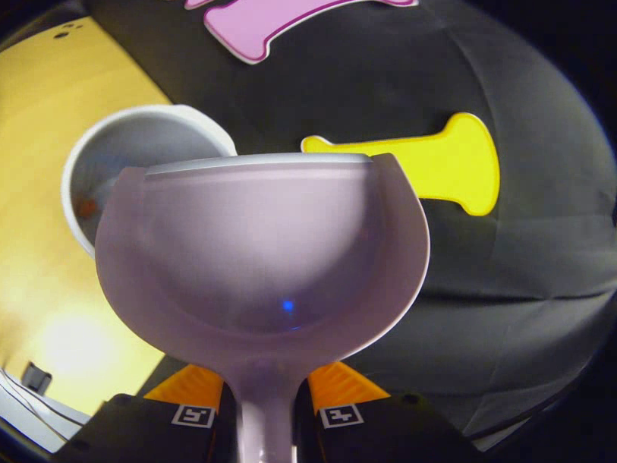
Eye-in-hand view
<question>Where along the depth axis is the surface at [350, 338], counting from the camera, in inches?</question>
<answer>4.9 inches</answer>
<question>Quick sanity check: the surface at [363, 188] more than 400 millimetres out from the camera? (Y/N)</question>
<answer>N</answer>
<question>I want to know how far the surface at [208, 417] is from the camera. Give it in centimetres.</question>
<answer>5.5 centimetres</answer>
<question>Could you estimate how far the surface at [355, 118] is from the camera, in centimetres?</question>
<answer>35.0 centimetres</answer>
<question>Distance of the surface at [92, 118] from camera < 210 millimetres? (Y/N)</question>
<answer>N</answer>
